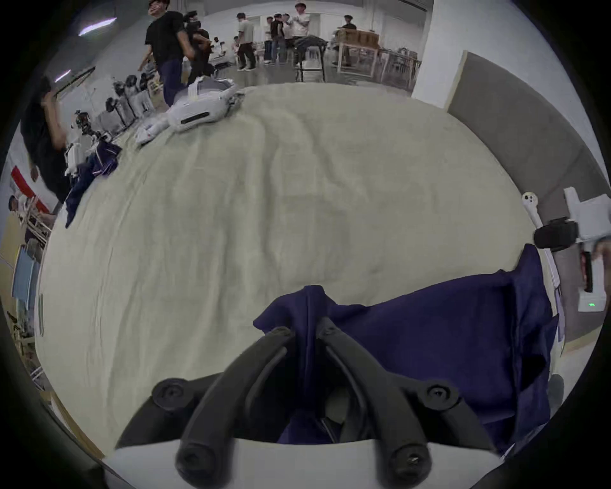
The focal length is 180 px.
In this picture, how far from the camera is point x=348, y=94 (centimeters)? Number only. 44.2
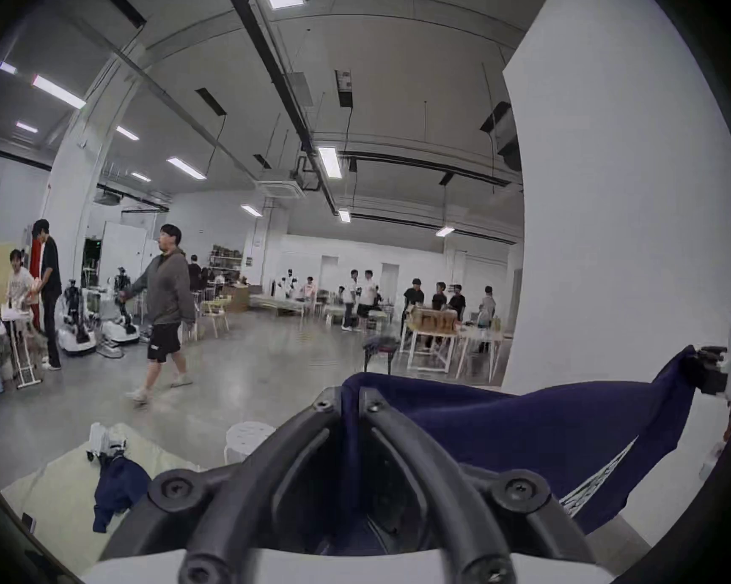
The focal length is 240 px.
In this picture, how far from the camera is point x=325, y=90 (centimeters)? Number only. 378.8
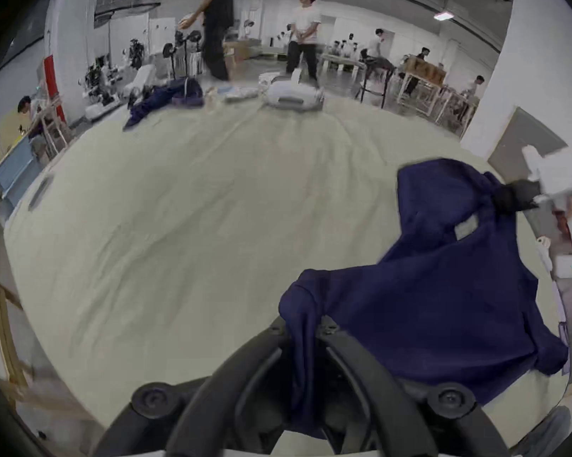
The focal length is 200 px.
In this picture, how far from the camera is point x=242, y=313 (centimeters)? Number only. 19.4
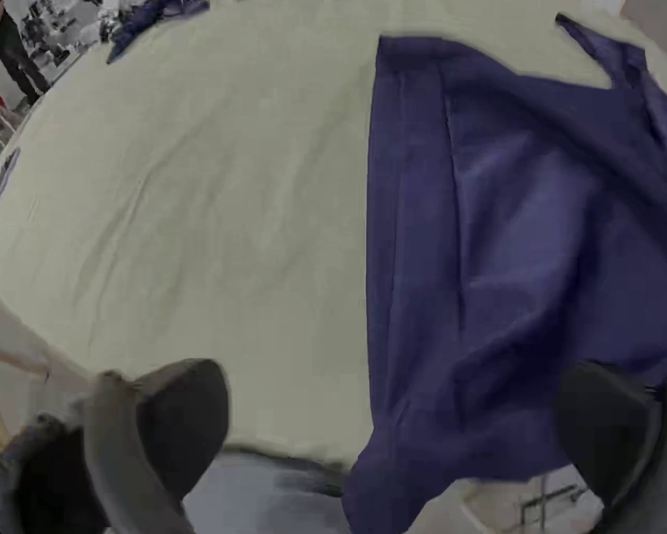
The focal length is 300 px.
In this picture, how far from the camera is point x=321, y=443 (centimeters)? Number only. 18.4
